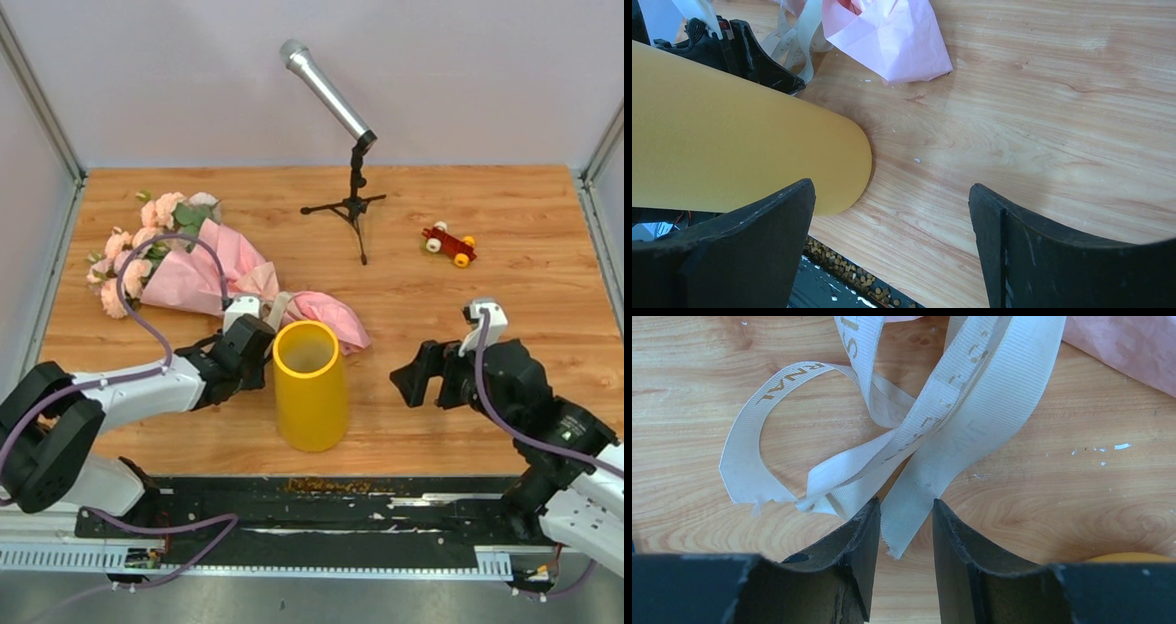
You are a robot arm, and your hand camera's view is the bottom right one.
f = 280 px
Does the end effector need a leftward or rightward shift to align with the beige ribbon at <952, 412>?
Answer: right
